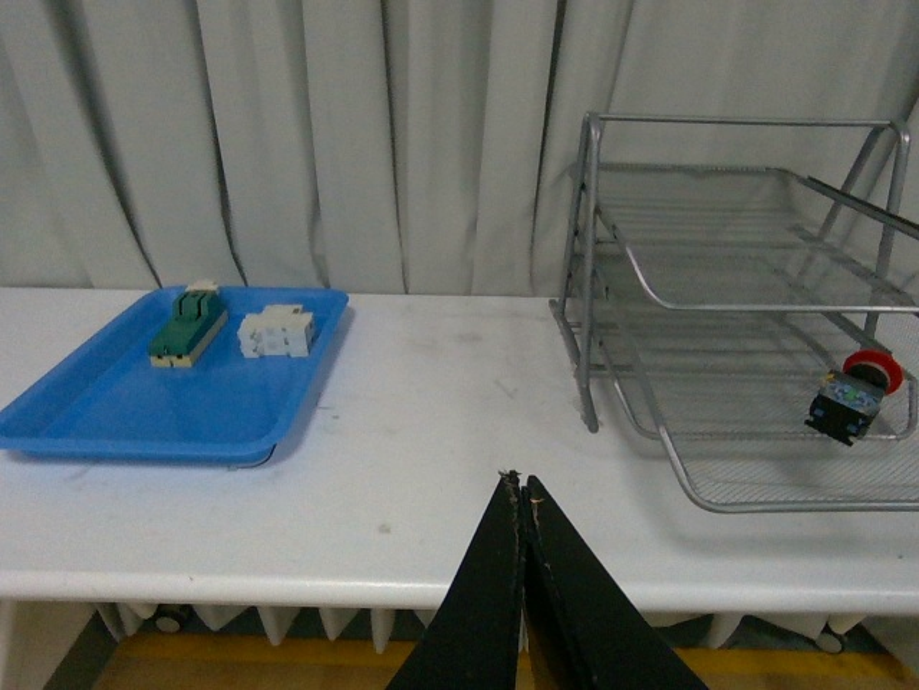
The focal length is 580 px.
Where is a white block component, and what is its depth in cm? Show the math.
Location: (282, 329)
Endpoints: (237, 332), (312, 329)
Span in the image = sqrt((312 - 237)^2 + (332 - 329)^2) = 75 px
Real span: about 8.4 cm
Depth = focal length * real span / span in the image = 580 * 8.4 / 75 = 65.0 cm
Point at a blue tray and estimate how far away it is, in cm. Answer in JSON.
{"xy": [106, 406], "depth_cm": 56.2}
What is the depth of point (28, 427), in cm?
50.4
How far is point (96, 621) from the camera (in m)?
1.035
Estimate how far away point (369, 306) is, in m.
0.759
